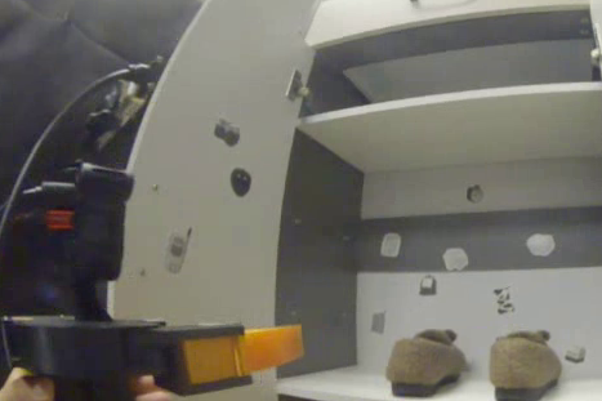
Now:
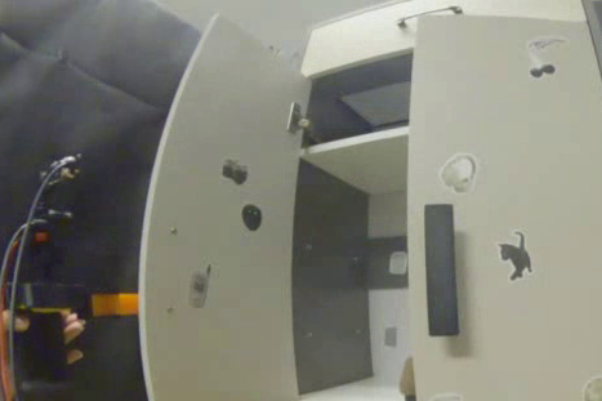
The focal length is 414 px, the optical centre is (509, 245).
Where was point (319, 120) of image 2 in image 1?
[318, 91]
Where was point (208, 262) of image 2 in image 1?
[189, 224]
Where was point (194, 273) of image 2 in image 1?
[172, 235]
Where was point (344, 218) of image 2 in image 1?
[337, 195]
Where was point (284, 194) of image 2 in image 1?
[276, 162]
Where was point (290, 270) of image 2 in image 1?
[277, 242]
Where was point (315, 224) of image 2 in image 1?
[306, 198]
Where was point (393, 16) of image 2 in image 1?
out of view
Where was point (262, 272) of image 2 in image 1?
[246, 242]
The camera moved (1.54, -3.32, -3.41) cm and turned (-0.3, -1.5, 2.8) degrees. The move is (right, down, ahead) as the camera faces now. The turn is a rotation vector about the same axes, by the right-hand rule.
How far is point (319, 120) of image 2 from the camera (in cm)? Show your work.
Same point in image 1: (318, 91)
Lens distortion: too large to triangulate
Depth by eye ≈ 65.2 cm
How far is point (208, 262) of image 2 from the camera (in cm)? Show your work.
Same point in image 1: (189, 224)
Lens distortion: too large to triangulate
Depth by eye ≈ 39.1 cm
